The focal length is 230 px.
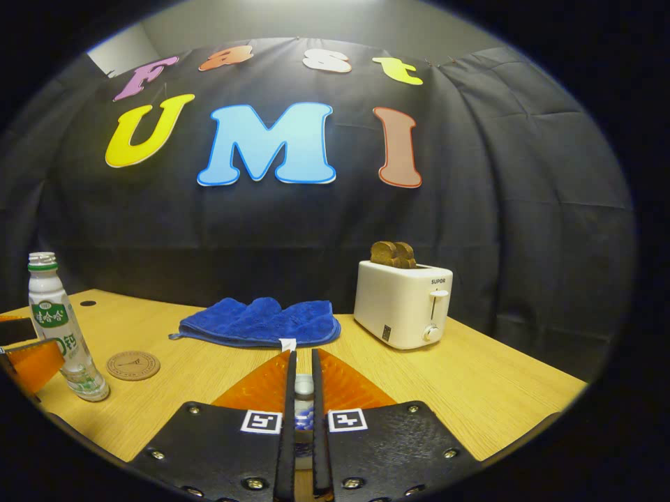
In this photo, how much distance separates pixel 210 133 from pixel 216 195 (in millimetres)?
242

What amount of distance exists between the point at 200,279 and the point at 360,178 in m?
0.560

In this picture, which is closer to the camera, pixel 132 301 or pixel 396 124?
pixel 132 301

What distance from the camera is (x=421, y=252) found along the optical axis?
2.259ft

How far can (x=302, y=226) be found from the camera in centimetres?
58.7

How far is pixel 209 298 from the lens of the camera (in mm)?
535

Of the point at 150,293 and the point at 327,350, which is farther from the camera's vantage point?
the point at 150,293

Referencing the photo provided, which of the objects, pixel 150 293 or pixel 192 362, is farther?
pixel 150 293

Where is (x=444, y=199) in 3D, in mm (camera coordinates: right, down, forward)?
(398, -207, 711)

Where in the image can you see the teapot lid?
(303, 385)

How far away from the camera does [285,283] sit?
1.917 feet

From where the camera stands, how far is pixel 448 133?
2.296 ft

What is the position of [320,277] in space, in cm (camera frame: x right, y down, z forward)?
(-3.8, 8.1, 60.7)

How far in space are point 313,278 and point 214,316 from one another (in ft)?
0.936

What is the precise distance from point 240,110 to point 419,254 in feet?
2.542

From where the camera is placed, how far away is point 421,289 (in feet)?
1.187

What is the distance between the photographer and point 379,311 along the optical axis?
1.429 ft

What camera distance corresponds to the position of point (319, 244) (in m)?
0.602
